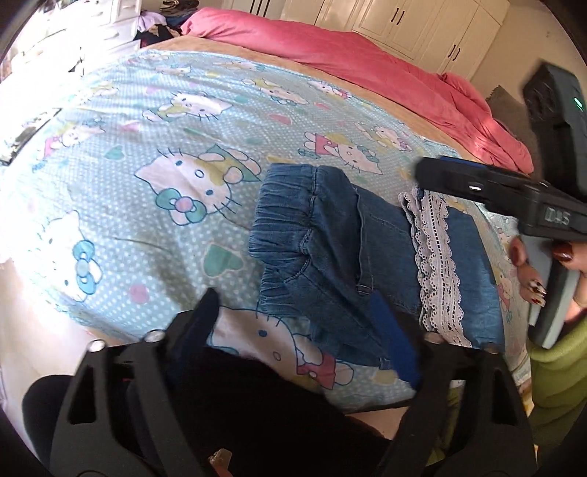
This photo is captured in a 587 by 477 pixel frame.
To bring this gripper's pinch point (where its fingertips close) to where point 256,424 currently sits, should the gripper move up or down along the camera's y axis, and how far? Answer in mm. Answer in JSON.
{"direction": "down", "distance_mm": 70}

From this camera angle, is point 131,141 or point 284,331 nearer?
point 284,331

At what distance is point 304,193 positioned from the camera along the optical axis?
5.79 inches

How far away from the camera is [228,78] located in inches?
13.41

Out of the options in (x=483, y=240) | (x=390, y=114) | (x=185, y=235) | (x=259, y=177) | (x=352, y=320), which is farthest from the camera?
(x=390, y=114)

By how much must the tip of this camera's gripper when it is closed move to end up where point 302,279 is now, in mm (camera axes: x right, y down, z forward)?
(6, -9, 1)

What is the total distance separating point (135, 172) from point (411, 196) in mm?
300

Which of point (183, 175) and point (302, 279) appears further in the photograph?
point (183, 175)

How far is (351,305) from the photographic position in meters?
0.129

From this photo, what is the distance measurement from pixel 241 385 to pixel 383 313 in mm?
94

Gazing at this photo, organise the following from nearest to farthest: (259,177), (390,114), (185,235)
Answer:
(185,235)
(259,177)
(390,114)

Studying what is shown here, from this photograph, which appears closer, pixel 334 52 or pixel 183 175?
pixel 183 175

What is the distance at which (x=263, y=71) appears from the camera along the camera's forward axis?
409mm

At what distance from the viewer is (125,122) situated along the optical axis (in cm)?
20.9

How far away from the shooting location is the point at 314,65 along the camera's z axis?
22.17 inches

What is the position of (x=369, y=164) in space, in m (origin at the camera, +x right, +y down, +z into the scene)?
(0.110, -0.100, 0.303)

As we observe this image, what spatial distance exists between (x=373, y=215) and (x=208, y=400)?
0.210 metres

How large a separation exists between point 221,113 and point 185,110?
54 mm

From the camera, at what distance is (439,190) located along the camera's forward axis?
100 mm

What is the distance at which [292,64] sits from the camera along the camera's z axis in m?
0.525

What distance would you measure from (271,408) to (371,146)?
370 mm

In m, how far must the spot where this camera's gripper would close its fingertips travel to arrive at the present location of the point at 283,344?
0.043

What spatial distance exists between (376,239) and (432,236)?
0.070 metres

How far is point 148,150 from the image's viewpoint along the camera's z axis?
0.188 m

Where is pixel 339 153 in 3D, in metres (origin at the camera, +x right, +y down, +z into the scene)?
(0.065, -0.113, 0.296)

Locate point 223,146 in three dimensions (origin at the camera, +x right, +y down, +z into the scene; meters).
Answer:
(-0.077, -0.097, 0.228)

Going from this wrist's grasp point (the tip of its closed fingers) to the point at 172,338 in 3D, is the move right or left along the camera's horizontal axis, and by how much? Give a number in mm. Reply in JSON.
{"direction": "left", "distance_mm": 44}
